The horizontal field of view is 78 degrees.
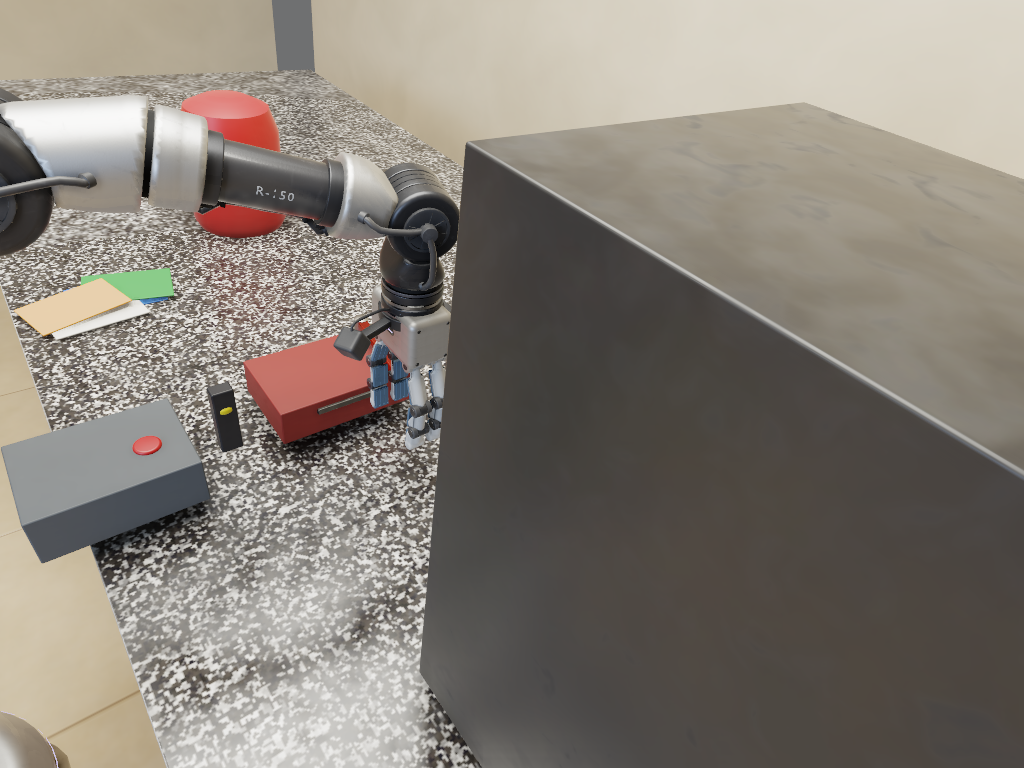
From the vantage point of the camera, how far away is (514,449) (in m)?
0.34

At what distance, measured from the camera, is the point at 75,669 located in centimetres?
141.6

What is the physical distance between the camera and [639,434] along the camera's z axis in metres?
0.26

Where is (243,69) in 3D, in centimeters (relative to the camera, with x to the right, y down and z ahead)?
(-161.6, -189.3, 382.8)

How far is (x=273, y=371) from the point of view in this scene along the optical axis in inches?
32.10

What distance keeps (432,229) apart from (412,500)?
0.35m

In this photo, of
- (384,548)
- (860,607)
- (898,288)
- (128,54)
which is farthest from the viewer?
(128,54)

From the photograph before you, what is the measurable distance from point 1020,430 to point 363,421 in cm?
78.1

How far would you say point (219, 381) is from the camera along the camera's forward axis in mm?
898

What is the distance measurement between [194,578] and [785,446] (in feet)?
2.10

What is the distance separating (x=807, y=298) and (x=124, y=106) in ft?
1.55

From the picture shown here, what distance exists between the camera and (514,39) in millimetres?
2063

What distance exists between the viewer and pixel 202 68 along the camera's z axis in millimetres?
3692

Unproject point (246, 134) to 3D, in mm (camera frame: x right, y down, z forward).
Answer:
(-465, -437, 1113)

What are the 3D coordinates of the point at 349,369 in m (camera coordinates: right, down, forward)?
(-0.214, -0.019, 0.839)

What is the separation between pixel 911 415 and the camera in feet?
0.58

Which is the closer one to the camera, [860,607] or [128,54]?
[860,607]

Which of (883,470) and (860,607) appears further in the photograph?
(860,607)

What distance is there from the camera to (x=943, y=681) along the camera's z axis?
192 millimetres

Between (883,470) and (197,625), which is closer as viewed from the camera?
(883,470)

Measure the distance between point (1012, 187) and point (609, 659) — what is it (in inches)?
13.58

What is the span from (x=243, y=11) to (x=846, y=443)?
440.4 cm

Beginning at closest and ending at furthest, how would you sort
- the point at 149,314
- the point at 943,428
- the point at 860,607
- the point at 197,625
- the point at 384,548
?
the point at 943,428 → the point at 860,607 → the point at 197,625 → the point at 384,548 → the point at 149,314
